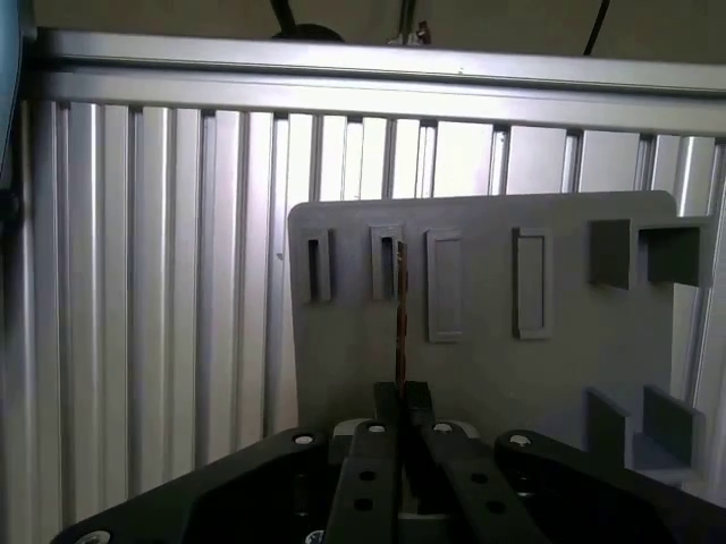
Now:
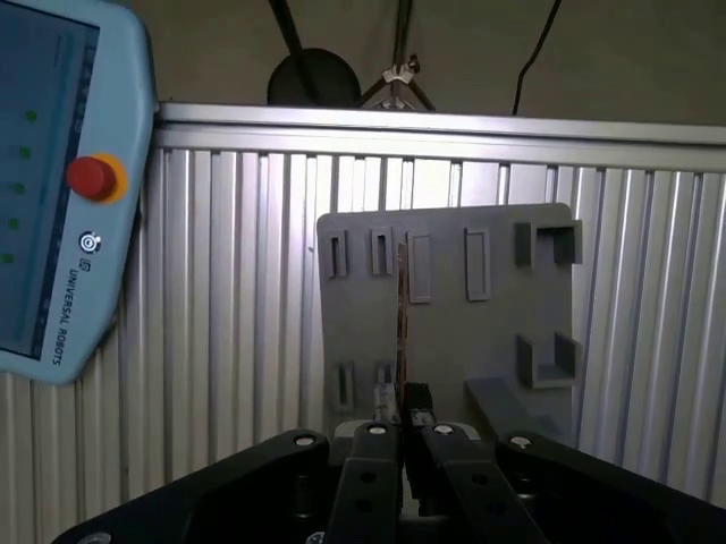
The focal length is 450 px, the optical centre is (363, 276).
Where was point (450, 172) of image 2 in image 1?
[492, 142]
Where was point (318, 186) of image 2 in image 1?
[291, 159]
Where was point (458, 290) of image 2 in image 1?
[503, 322]
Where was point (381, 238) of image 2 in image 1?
[386, 242]
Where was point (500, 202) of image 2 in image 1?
[566, 187]
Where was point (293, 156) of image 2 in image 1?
[253, 115]
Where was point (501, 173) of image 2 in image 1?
[569, 145]
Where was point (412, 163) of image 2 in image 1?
[434, 128]
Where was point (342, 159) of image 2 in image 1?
[327, 120]
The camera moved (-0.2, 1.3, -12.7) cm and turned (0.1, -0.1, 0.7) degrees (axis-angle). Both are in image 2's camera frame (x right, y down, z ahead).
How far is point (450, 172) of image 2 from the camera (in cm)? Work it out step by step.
Match in image 1: (492, 142)
Lens distortion: small
Corrected for the turn = (492, 142) rotated by (-0.1, 0.1, -0.7) degrees = (491, 141)
Shift in x = 491 - 450 = 41 px
Pixels from centre = 491 - 363 = 128 px
Depth = (focal length * move right - pixels from centre * move ahead) / shift = (450 * (-0.2) - 128 * (-12.7)) / 41 = (-90 - (-1625.6)) / 41 = 1535.6 / 41 = 37.5 cm
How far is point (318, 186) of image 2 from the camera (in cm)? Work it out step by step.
Match in image 1: (291, 159)
Lens distortion: small
Corrected for the turn = (291, 159) rotated by (-0.1, 0.1, -0.7) degrees = (290, 161)
Shift in x = 290 - 318 = -28 px
Pixels from centre = 290 - 363 = -73 px
Depth = (focal length * move right - pixels from centre * move ahead) / shift = (450 * (-0.2) - (-73) * (-12.7)) / (-28) = (-90 - 927.1) / (-28) = -1017.1 / (-28) = 36.3 cm
